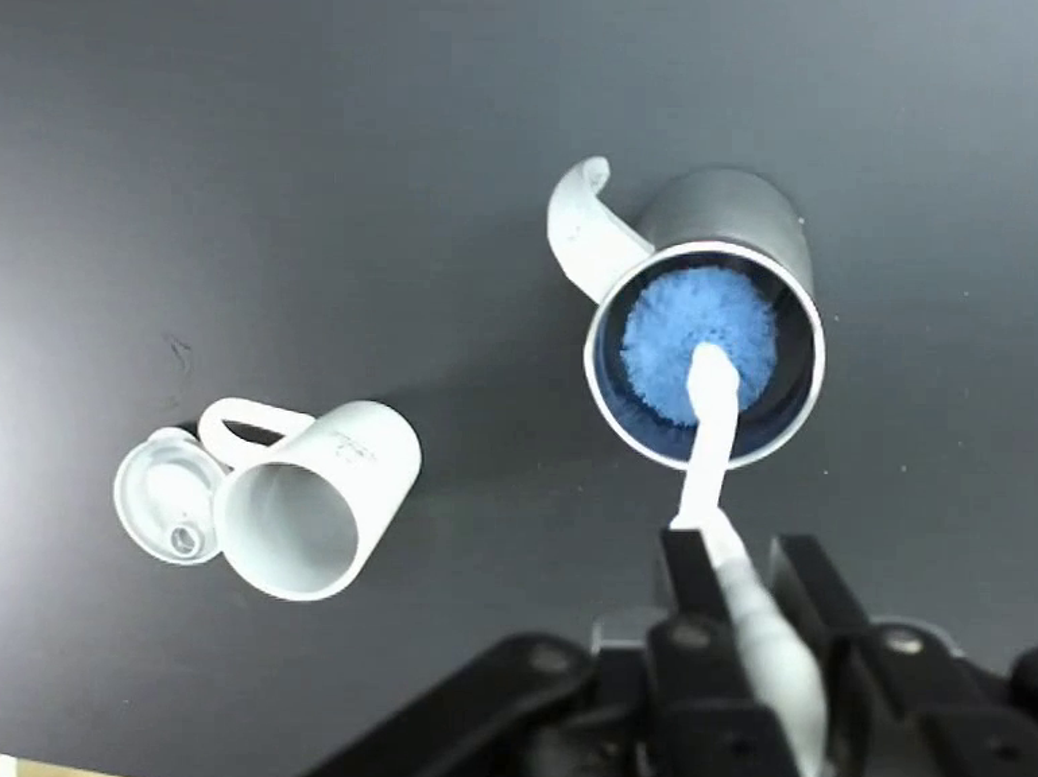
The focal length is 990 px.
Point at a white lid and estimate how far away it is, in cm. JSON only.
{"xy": [166, 473], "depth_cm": 66.0}
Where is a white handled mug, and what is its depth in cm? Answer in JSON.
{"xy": [310, 550], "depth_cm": 57.8}
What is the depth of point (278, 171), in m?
0.58
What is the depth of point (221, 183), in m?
0.59
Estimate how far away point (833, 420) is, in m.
0.58
